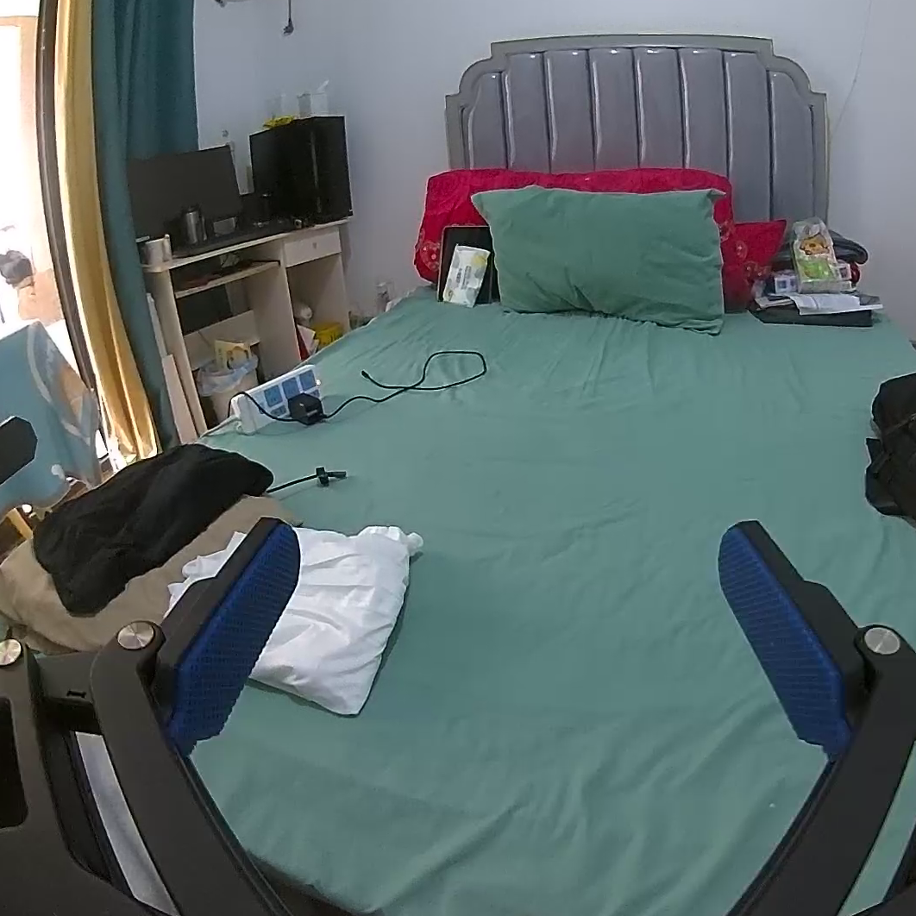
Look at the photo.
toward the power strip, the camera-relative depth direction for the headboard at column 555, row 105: closer
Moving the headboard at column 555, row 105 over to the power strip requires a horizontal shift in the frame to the left.
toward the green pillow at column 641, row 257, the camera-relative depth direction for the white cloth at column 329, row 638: farther
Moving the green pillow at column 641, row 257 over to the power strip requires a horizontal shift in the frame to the left.
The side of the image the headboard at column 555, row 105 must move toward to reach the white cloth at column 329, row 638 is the left.
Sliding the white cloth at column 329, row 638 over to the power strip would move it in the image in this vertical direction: up.
